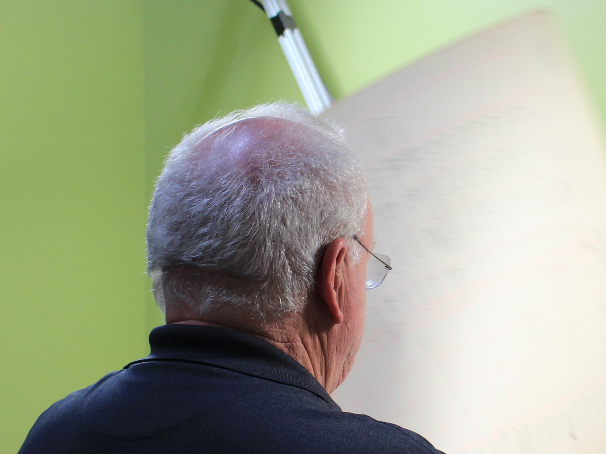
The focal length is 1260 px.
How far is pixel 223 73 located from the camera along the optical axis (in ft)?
8.33

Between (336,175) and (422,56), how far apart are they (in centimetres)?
29

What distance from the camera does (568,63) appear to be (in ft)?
4.42

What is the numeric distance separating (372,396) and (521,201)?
0.26m

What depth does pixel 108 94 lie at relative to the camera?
2.57 meters

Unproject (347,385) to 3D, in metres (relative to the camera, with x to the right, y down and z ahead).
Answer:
(0.04, 0.16, 1.23)

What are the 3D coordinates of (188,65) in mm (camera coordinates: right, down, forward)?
(-224, -320, 2583)

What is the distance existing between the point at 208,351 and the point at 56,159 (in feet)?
5.10

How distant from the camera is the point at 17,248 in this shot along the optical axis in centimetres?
243

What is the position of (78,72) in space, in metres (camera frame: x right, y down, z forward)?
(-0.43, -0.29, 2.51)

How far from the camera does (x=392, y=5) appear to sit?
224cm

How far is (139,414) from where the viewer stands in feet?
3.18

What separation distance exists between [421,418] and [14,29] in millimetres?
1435

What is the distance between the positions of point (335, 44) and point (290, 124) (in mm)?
1320

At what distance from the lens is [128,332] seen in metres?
2.64

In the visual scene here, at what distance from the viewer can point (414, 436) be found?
37.4 inches

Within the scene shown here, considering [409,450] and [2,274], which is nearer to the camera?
[409,450]

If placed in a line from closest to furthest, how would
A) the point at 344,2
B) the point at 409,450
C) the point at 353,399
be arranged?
the point at 409,450
the point at 353,399
the point at 344,2

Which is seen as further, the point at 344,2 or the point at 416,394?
the point at 344,2

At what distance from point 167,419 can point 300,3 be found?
154 cm

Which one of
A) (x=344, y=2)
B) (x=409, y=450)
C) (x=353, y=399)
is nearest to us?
(x=409, y=450)

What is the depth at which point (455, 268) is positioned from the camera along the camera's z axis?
125cm

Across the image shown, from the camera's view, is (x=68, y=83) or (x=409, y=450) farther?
(x=68, y=83)
